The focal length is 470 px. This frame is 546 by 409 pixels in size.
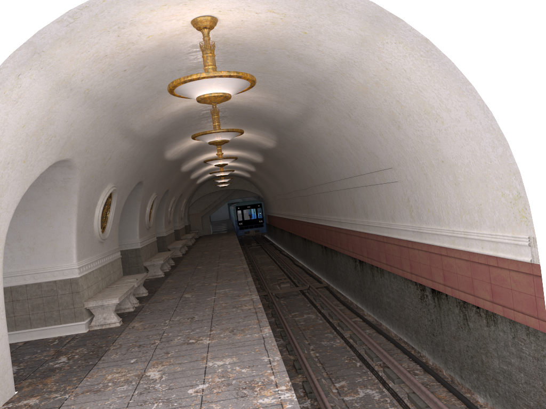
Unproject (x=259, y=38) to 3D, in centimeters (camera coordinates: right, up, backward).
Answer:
(-17, 211, -599)

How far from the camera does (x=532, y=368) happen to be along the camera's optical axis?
16.4 feet

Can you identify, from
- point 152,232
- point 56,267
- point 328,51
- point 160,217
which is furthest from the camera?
point 160,217

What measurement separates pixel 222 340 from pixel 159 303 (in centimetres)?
381

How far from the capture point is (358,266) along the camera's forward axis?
37.5ft

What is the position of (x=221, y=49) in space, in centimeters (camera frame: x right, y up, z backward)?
(-71, 210, -642)

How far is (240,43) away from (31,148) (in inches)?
114

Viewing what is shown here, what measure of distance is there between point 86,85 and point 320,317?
8.17m

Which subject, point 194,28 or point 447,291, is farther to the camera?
point 447,291

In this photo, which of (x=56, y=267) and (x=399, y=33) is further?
(x=56, y=267)

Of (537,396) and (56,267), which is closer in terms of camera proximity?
(537,396)

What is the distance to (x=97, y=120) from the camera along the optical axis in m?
6.92

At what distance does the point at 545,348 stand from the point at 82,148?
6533 millimetres

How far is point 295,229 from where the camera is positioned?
68.4 feet

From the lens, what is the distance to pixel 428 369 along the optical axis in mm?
7187

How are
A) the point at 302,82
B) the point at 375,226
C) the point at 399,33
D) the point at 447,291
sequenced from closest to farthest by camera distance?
the point at 399,33
the point at 447,291
the point at 302,82
the point at 375,226

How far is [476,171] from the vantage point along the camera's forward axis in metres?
5.22

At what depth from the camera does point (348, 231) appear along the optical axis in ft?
37.8

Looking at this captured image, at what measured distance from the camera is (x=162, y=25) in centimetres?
522

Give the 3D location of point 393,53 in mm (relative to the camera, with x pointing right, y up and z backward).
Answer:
(1282, 1611, -5041)

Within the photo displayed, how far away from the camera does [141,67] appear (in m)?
6.22

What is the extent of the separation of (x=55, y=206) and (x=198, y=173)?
52.5ft

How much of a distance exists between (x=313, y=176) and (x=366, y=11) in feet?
29.8
